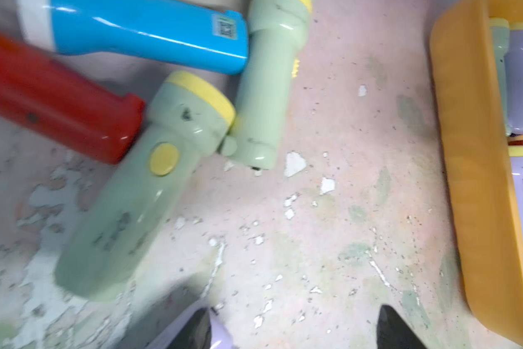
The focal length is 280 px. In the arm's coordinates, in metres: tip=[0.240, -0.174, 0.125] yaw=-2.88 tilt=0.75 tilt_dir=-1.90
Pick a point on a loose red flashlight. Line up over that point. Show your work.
Loose red flashlight: pixel (15, 74)
Going straight down, the gripper lands at: (218, 249)
Error right in the picture ≈ -0.104 m
Error up in the picture ≈ 0.089 m
Picture right, in the arm's axes = (cos(yaw), sin(yaw)) = (cos(-2.88), sin(-2.88)) = (-0.966, -0.259)
Picture up, in the arm's axes = (-sin(yaw), cos(yaw)) = (0.259, -0.966)
Move = error right × picture right + error up × picture up = -0.104 × (-0.966, -0.259) + 0.089 × (0.259, -0.966) = (0.124, -0.059) m
New position = tip + move = (0.240, -0.174) + (0.124, -0.059) = (0.364, -0.233) m
Distance to move = √(0.124² + (-0.059)²) = 0.137 m
Lined up before moving (within 0.02 m)? 0.137 ≥ 0.02, so no
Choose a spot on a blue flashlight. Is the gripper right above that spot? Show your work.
Blue flashlight: pixel (137, 26)
Going straight down, the gripper lands at: (218, 249)
Error right in the picture ≈ -0.057 m
Error up in the picture ≈ 0.124 m
Picture right, in the arm's axes = (cos(yaw), sin(yaw)) = (cos(-2.88), sin(-2.88)) = (-0.966, -0.259)
Picture up, in the arm's axes = (-sin(yaw), cos(yaw)) = (0.259, -0.966)
Move = error right × picture right + error up × picture up = -0.057 × (-0.966, -0.259) + 0.124 × (0.259, -0.966) = (0.087, -0.105) m
New position = tip + move = (0.240, -0.174) + (0.087, -0.105) = (0.327, -0.279) m
Distance to move = √(0.087² + (-0.105)²) = 0.136 m
Lined up (within 0.02 m)? 0.136 ≥ 0.02, so no
